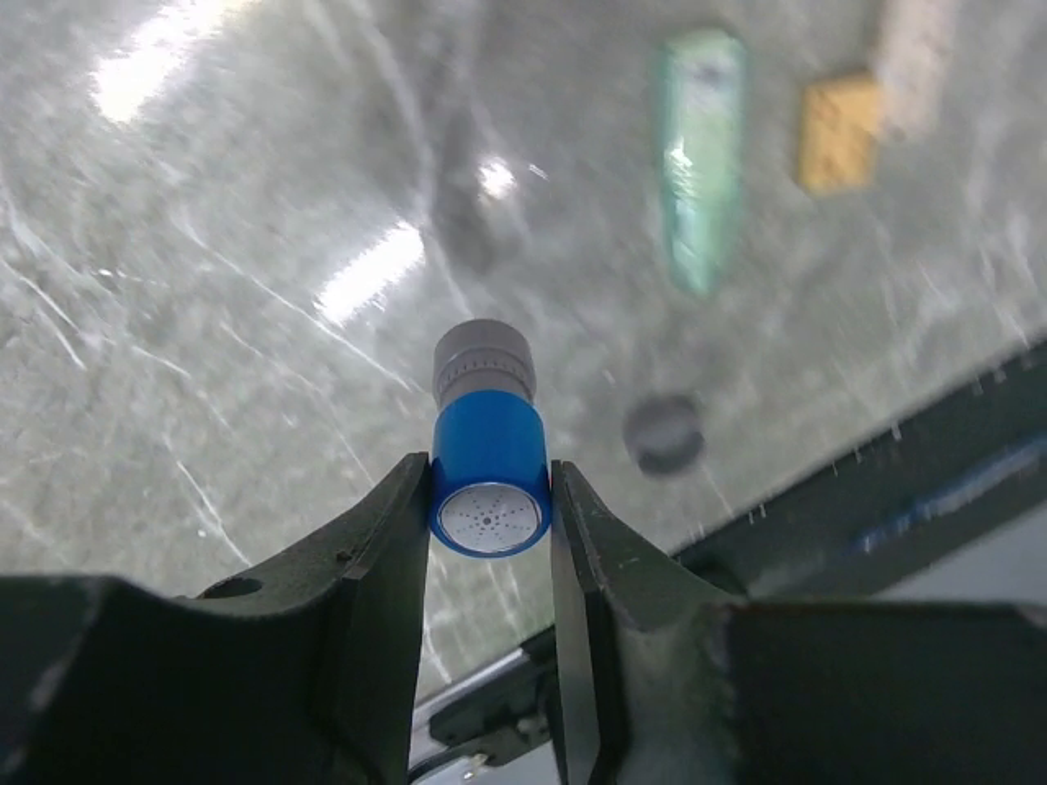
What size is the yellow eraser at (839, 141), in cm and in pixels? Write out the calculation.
Real span ≈ 3.5 cm
Edge pixels: (836, 190), (844, 79)
Span in pixels = sqrt((844 - 836)^2 + (190 - 79)^2) = 111 px
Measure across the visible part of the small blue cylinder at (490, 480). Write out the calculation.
Real span ≈ 4.0 cm
Edge pixels: (490, 390), (490, 556)
Span in pixels = 556 - 390 = 166 px
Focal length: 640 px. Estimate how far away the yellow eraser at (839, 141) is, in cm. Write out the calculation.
Distance = focal length * real span / span in pixels = 640 * 3.5 / 111 = 20.2 cm
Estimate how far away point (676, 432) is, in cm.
28.6
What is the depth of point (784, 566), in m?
0.351
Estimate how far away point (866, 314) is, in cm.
26.7
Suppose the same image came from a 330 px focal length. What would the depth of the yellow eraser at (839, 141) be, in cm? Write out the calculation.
Distance = focal length * real span / span in pixels = 330 * 3.5 / 111 = 10.4 cm
